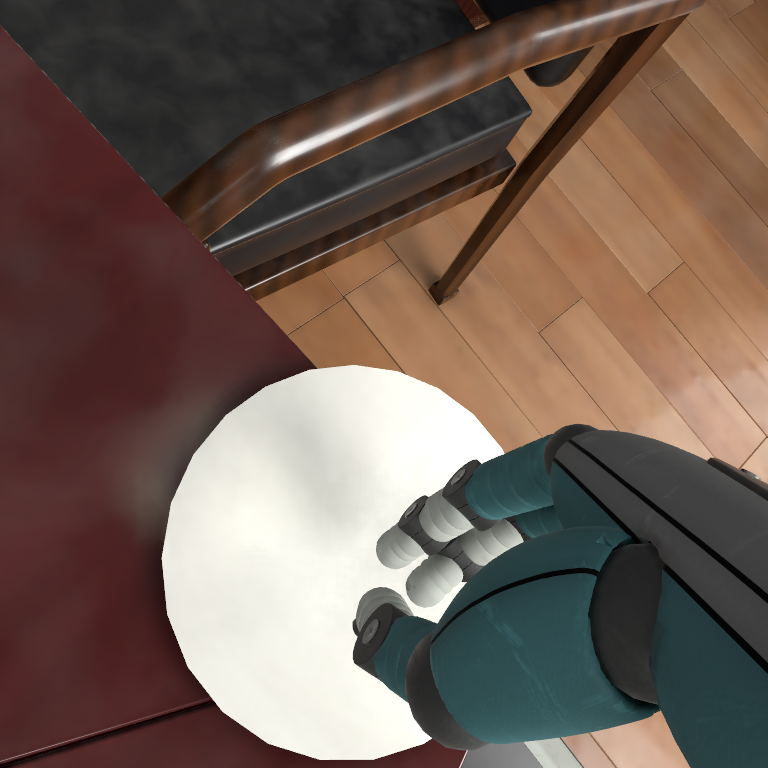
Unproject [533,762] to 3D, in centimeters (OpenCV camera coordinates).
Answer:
(17.9, 45.2, 70.2)

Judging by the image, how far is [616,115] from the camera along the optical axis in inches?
54.53

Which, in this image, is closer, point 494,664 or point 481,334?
point 494,664

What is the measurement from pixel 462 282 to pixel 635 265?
1.559 feet

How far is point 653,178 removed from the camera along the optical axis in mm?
1359

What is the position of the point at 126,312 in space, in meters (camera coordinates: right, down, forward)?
(-0.094, -0.026, 0.215)

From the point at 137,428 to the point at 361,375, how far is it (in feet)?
0.268

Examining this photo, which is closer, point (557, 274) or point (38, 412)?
point (38, 412)

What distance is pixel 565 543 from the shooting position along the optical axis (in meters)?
0.079

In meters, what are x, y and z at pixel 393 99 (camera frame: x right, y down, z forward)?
(0.006, -0.187, 0.385)

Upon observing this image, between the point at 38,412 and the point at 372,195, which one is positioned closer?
the point at 38,412

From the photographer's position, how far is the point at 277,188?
0.562 m

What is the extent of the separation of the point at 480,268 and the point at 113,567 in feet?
3.475

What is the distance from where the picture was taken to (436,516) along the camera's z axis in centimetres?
15.5

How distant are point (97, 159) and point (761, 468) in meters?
1.349

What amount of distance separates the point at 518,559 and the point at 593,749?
43.53 inches

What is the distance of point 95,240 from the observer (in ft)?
0.721

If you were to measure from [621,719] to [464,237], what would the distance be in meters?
1.166

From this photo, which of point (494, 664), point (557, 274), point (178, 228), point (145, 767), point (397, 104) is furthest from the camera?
point (557, 274)

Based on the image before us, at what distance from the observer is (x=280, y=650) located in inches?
7.38

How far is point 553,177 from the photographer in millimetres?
1284

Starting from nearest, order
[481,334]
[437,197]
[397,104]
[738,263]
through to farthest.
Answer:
[397,104]
[437,197]
[481,334]
[738,263]

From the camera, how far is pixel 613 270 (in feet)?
4.117
